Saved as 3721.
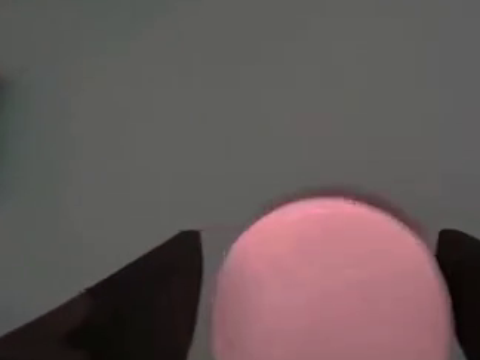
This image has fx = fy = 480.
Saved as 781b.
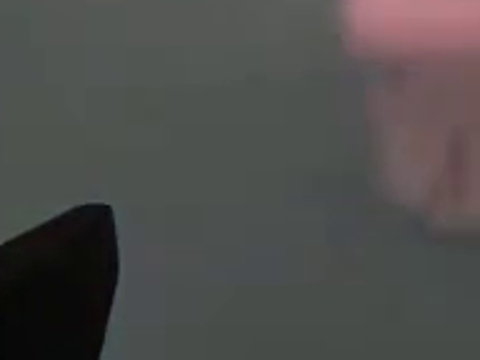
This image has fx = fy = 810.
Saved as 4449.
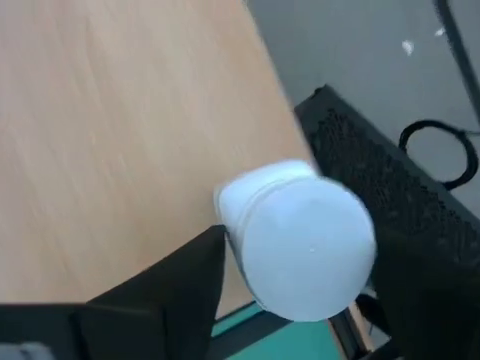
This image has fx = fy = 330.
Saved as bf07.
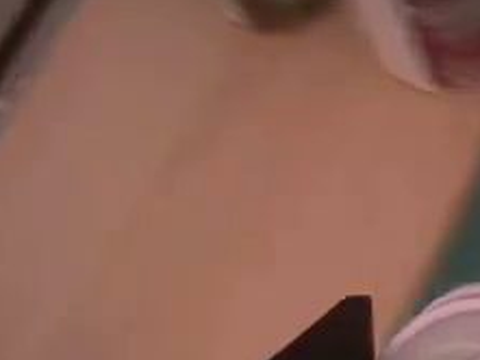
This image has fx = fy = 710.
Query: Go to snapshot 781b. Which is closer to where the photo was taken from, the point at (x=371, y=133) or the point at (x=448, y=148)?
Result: point at (x=448, y=148)
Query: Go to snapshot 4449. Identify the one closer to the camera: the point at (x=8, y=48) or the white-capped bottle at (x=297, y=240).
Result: white-capped bottle at (x=297, y=240)
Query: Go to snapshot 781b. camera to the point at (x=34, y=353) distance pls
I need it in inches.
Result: 3.5
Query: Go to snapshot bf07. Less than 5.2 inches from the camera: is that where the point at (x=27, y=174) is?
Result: nope
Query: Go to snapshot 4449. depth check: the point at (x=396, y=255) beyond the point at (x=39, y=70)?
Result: nope
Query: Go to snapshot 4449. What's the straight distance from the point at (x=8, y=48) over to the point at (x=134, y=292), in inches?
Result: 5.9
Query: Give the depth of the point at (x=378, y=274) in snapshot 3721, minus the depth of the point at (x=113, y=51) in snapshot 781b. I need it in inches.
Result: -3.4
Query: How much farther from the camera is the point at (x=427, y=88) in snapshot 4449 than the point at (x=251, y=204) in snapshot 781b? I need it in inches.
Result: 44.4
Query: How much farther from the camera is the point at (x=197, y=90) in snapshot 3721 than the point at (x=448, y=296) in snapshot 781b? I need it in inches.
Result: 3.6
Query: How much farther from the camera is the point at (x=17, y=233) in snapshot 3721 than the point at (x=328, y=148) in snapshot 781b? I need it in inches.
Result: 3.0
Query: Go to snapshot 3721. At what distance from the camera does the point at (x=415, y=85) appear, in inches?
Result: 8.5
